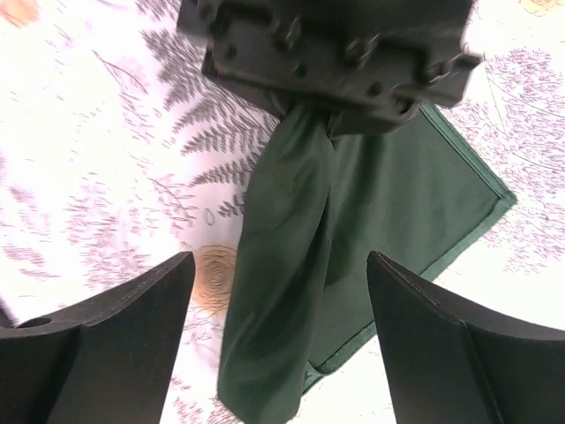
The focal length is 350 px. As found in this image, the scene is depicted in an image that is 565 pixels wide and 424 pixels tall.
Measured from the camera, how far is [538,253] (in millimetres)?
206

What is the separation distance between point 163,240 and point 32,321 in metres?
0.119

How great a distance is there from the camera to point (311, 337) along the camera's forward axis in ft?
0.620

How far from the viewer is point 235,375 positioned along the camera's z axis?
0.184 metres

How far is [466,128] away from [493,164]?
0.087 feet

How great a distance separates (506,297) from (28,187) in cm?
28.5

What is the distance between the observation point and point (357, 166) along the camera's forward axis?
19.5 centimetres

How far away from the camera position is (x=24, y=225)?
19.2 centimetres

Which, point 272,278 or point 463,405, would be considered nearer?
point 463,405

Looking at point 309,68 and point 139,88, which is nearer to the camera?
point 309,68

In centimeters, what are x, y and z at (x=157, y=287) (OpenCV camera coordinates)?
(-3.8, 2.2, 10.6)

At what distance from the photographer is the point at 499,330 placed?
68 millimetres

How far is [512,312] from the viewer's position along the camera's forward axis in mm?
211

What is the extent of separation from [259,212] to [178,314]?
68 mm

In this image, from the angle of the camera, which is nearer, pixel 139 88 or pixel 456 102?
pixel 456 102

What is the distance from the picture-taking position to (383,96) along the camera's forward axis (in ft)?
0.307

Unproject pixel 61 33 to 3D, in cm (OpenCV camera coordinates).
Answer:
(-11.6, -9.5, 17.9)

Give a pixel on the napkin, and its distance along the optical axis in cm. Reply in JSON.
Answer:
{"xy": [282, 336], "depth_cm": 18.5}
